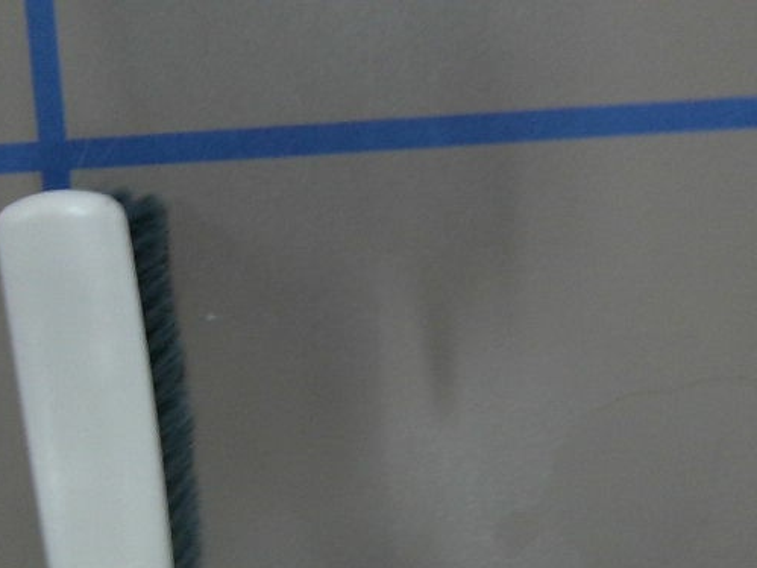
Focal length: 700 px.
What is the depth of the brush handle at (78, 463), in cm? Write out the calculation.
Actual size: about 4.0 cm
Endpoints: (31, 471), (157, 452)
Apparent size = sqrt((157 - 31)^2 + (471 - 452)^2) = 127 px
Depth = focal length * actual size / apparent size = 700 * 4.0 / 127 = 22.0 cm
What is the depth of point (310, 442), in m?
0.26
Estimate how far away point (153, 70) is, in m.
0.23
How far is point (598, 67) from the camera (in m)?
0.23
